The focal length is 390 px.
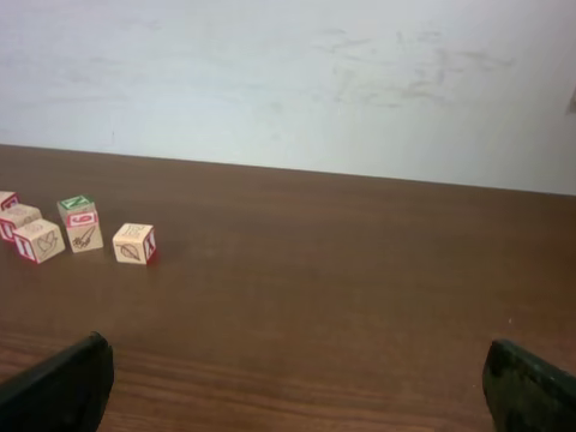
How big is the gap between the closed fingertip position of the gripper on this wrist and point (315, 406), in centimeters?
20.3

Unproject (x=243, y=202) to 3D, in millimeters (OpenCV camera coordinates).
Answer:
(-60, -19, 528)

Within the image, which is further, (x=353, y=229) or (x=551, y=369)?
(x=353, y=229)

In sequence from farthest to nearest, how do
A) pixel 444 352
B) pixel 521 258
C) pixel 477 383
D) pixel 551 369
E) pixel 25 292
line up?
pixel 521 258
pixel 25 292
pixel 444 352
pixel 477 383
pixel 551 369

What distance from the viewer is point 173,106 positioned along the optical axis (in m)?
0.607

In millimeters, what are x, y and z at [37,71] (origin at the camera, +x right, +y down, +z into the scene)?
(-384, -222, 600)

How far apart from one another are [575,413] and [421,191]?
554mm

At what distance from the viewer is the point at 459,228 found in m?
0.497

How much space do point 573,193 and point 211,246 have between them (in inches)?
22.89

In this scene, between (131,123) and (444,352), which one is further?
(131,123)

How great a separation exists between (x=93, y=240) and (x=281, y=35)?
1.196 feet

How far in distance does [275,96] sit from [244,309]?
1.158 ft

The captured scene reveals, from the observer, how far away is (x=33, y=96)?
24.42 inches

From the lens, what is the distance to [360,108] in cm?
58.3

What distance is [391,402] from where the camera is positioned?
27.7 centimetres

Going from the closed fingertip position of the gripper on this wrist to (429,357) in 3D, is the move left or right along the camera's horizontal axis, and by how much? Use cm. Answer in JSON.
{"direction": "right", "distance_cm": 11.3}

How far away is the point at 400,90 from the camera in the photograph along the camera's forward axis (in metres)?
0.564

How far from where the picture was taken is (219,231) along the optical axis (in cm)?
46.4

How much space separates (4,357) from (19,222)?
0.540 feet

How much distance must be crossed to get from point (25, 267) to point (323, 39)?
45.5cm

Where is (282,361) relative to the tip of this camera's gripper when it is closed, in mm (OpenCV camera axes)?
(-6, 79, 209)

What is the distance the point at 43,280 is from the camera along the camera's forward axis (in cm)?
37.2

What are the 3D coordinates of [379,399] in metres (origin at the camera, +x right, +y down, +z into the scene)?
(0.066, 0.132, 0.279)

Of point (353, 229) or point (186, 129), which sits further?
point (186, 129)

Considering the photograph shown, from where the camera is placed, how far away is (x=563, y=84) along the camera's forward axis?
0.538m

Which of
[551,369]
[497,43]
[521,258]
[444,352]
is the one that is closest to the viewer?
[551,369]

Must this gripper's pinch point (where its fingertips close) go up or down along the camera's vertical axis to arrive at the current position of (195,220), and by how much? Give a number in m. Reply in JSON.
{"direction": "up", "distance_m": 0.029}
